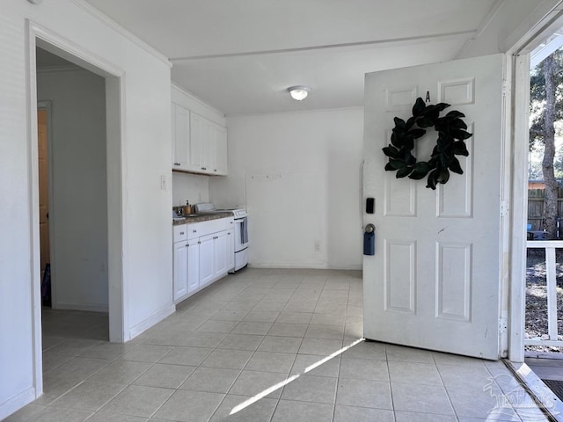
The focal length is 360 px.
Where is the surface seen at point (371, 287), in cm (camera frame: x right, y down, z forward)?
(72, 61, 285)

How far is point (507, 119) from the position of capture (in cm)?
247

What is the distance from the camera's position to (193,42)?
124 inches

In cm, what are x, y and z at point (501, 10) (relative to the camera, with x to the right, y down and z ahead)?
(152, -138, 247)

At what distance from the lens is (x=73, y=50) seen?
241cm

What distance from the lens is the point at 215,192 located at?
6074 millimetres

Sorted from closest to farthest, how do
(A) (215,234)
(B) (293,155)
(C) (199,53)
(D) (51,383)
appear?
(D) (51,383) < (C) (199,53) < (A) (215,234) < (B) (293,155)

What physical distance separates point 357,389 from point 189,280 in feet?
8.03

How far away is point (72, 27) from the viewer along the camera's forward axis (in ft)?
7.89

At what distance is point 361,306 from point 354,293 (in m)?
0.50

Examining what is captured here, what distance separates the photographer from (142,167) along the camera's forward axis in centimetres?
315

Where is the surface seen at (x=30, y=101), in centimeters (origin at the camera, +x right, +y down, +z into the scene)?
(-144, -63, 205)

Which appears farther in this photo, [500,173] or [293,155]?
[293,155]

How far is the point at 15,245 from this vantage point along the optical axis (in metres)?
1.98

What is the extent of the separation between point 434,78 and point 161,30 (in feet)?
7.11

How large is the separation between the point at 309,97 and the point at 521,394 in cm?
399

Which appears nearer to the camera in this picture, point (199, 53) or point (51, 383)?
point (51, 383)

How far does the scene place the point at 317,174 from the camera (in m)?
5.70

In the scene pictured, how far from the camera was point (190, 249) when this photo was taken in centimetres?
408

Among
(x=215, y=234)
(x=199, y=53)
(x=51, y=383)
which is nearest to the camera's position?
(x=51, y=383)

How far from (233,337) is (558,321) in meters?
2.64

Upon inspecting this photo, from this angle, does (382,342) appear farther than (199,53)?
No

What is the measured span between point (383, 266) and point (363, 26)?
1.92 meters
